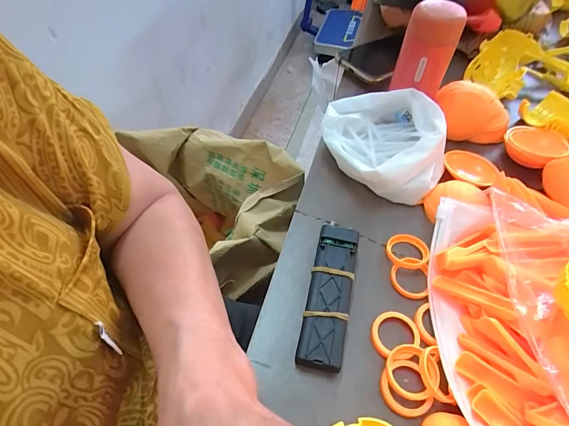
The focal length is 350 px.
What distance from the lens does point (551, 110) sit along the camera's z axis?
0.412 meters

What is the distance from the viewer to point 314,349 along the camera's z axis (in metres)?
0.240

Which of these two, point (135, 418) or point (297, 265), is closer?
point (135, 418)

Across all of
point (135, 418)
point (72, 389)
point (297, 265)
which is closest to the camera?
point (72, 389)

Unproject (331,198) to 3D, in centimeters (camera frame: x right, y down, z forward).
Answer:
(4.5, -1.4, 34.1)

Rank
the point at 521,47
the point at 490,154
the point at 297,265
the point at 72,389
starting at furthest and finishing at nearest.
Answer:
1. the point at 521,47
2. the point at 490,154
3. the point at 297,265
4. the point at 72,389

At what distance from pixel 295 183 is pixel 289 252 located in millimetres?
283

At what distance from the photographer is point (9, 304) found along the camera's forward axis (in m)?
0.158

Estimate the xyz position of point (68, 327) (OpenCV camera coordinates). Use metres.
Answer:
(-0.110, 0.058, 0.178)

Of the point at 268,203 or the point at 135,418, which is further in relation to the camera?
the point at 268,203

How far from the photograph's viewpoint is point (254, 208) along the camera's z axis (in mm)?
526

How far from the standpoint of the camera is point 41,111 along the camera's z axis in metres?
0.194

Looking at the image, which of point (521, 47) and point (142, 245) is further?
point (521, 47)

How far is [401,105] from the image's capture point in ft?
1.166

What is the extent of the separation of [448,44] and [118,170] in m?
0.308

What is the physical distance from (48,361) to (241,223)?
353mm

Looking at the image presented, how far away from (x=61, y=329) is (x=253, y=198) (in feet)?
1.222

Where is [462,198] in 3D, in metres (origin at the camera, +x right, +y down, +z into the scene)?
(0.155, -0.012, 0.308)

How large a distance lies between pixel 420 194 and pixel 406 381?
0.544 feet

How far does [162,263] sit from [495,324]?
0.742 feet

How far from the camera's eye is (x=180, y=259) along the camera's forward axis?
0.783 ft

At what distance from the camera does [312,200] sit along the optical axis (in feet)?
1.102

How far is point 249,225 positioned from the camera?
1.655 ft
